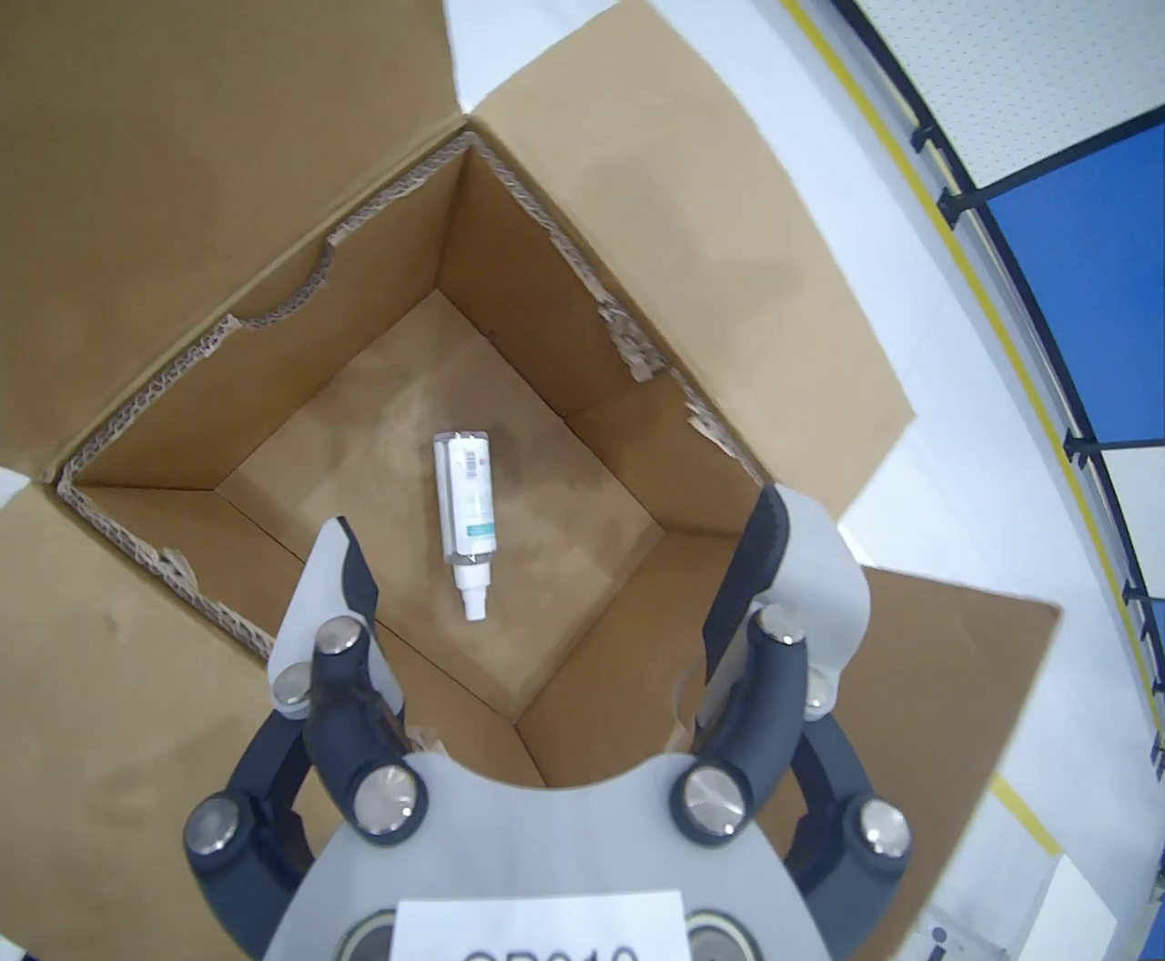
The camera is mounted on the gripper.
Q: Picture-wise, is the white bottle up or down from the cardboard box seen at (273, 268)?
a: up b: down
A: b
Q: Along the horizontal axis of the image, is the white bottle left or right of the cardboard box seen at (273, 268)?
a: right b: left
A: a
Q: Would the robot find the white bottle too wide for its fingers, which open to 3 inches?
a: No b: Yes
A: a
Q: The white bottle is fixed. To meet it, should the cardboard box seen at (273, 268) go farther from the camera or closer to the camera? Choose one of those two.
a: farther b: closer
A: a
